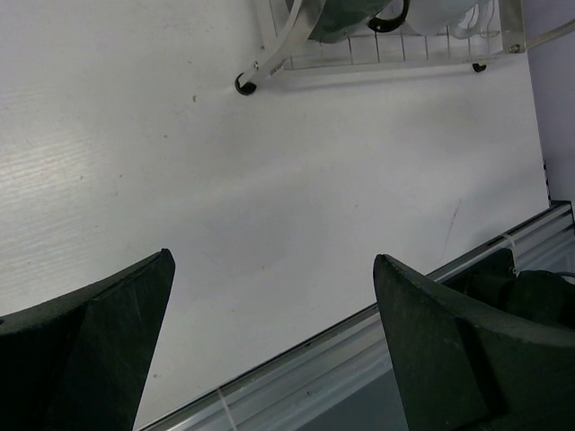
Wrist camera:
Q1. Tell me how much farther the gripper must advance to line up with the handle near x=458, y=31. Answer in cm. Format: JSON
A1. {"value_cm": 37.4}

Q2. Tell me how much farther the gripper must advance to line up with the white mug near x=429, y=15. Answer in cm. Format: JSON
A2. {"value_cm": 35.4}

Q3. Work out how far left or right the handle near x=458, y=31 is from the claw. Answer in cm. Format: JSON Count right as positive.
A3. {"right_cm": 21.5}

Q4. Check whether the white mug near x=429, y=15 lies right of the TCP. Format: JSON
A4. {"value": true}

